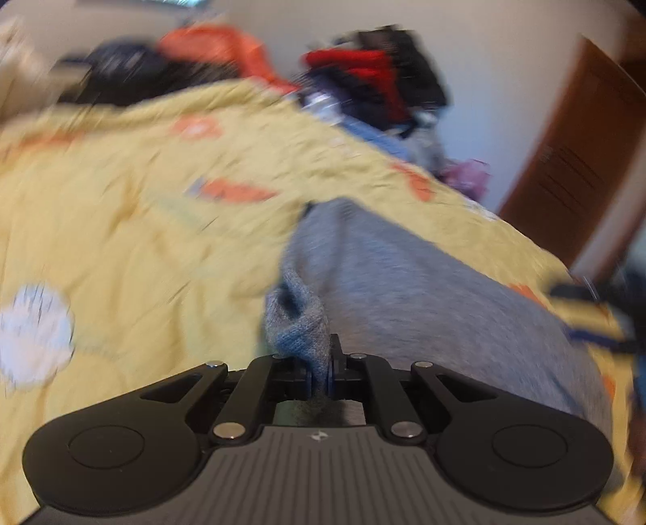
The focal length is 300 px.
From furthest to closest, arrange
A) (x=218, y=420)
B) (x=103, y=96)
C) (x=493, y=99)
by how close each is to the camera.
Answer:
1. (x=493, y=99)
2. (x=103, y=96)
3. (x=218, y=420)

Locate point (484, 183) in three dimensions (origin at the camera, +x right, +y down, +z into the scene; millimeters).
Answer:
(1165, -595, 1834)

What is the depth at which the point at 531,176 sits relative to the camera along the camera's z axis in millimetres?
1819

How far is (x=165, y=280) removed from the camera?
178mm

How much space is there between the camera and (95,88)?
1.357 feet

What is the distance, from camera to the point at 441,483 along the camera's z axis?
41 mm

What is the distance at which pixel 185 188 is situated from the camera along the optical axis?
0.27 m

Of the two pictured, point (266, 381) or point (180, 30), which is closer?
point (266, 381)

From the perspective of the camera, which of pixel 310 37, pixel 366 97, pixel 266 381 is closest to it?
pixel 266 381

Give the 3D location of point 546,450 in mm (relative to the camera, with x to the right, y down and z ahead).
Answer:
(49, 39, 42)

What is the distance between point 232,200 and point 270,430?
252 millimetres

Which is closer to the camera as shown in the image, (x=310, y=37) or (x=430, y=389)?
(x=430, y=389)

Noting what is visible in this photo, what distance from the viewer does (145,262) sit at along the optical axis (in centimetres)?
18.2

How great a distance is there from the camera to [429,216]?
0.46 m

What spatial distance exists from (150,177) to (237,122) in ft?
0.87

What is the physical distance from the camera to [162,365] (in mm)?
136

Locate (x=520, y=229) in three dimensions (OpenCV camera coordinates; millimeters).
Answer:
(1628, -320, 2035)

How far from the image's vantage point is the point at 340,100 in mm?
1418

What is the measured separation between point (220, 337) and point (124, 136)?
1.104 ft

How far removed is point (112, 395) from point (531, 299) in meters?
0.49

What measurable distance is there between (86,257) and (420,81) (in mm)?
2046

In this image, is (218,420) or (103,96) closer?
(218,420)

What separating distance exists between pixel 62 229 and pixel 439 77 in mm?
2376
